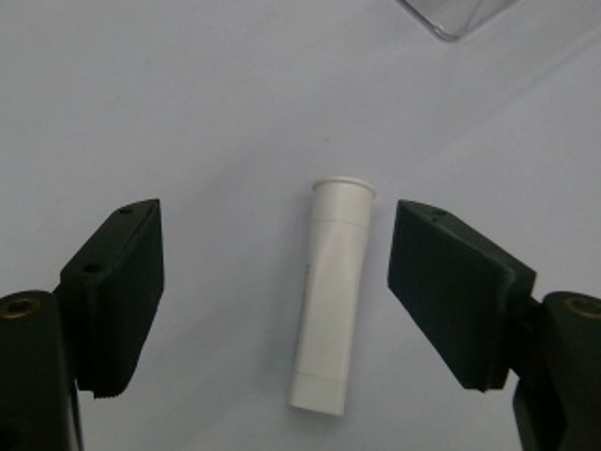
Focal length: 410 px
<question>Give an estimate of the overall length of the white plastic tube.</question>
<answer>Physically, the white plastic tube is about 8.8 cm in length.</answer>
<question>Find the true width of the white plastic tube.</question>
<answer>The real-world width of the white plastic tube is close to 1.8 cm.</answer>
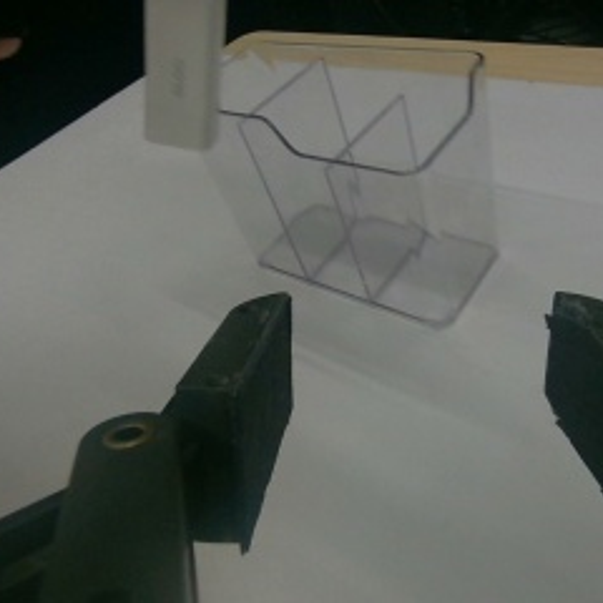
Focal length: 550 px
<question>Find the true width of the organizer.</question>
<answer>The real-world width of the organizer is close to 13.0 cm.</answer>
